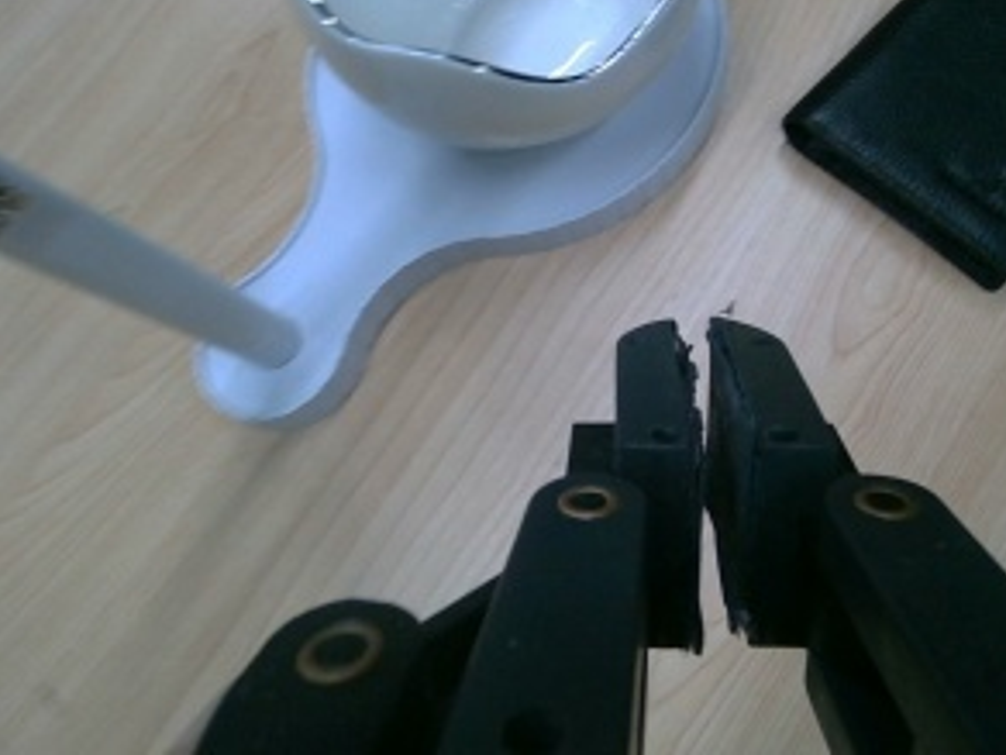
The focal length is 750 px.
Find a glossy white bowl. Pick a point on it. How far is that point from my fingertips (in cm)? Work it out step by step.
Where the fingertips would meet: pixel (680, 391), depth ≈ 11.4 cm
Glossy white bowl: pixel (497, 29), depth ≈ 28.9 cm
Ahead = object depth - fingertip depth = 28.9 - 11.4 = 17.5 cm
Right of the fingertips ≈ -5.6 cm
Down from the fingertips ≈ -12.8 cm
Distance = √(ahead² + right² + down²) = √(17.5² + (-5.6)² + (-12.8)²) = 22.4 cm
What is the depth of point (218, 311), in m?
0.224
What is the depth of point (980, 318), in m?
0.248
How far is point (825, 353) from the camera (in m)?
0.251
